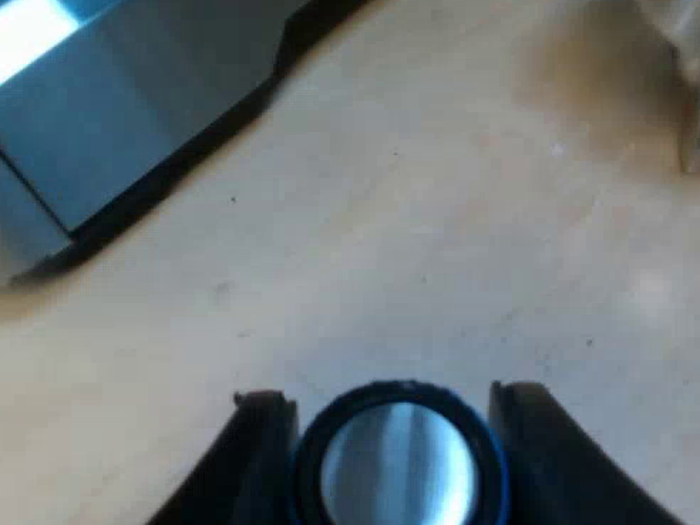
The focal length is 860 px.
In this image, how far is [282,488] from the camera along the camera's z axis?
0.102 metres

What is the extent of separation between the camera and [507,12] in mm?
224

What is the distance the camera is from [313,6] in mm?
205

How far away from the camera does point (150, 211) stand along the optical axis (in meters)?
0.201

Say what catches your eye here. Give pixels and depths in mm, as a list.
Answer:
- blue tamper (396, 480): 99 mm

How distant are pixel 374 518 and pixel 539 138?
129 millimetres

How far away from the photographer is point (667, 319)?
7.07 inches

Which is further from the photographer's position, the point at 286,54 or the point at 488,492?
the point at 286,54

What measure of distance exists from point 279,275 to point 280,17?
0.057 meters

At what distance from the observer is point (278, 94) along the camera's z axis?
216 millimetres

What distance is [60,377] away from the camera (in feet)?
0.598

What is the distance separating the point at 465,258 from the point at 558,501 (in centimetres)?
10.8

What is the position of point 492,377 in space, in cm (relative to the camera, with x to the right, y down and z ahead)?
(2.9, 2.4, 17.6)

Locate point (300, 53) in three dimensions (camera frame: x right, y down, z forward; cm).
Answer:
(-1.3, -5.4, 22.2)

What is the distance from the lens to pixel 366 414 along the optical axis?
10.3cm

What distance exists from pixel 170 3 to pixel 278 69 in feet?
0.174

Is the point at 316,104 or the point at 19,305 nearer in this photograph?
the point at 19,305

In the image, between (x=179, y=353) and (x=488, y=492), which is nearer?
(x=488, y=492)
